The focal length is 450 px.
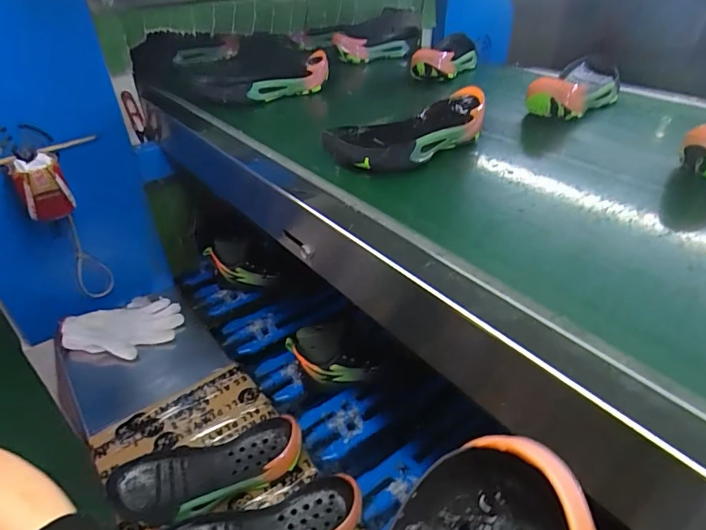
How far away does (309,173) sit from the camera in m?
0.527

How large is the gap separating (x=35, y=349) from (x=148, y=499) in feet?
1.470

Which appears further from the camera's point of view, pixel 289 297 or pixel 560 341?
pixel 289 297

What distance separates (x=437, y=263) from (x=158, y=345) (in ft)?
2.091

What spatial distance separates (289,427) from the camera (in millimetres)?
635

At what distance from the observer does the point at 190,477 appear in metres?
0.606

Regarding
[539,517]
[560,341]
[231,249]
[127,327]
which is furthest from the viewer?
[231,249]

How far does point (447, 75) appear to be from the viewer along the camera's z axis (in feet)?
2.733

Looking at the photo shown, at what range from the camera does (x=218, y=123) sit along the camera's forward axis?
681 millimetres

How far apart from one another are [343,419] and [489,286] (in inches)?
17.81

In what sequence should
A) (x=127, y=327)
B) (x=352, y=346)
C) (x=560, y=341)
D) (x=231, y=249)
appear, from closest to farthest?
(x=560, y=341), (x=352, y=346), (x=127, y=327), (x=231, y=249)

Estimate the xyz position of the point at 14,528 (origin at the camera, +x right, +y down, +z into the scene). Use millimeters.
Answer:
(-207, 161, 276)

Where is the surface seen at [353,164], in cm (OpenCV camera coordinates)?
(0.0, -11.5, 51.5)

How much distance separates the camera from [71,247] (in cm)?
80.5

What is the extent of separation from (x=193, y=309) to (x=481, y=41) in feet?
3.359

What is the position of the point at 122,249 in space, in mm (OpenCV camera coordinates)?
(-469, -32, 918)

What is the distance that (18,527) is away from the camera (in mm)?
277

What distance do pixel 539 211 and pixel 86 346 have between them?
30.44 inches

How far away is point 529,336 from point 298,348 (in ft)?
1.578

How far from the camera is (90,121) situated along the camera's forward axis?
803 mm

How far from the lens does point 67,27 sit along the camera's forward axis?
0.704m

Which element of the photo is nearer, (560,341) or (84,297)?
(560,341)

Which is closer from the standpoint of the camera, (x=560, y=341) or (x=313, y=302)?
(x=560, y=341)
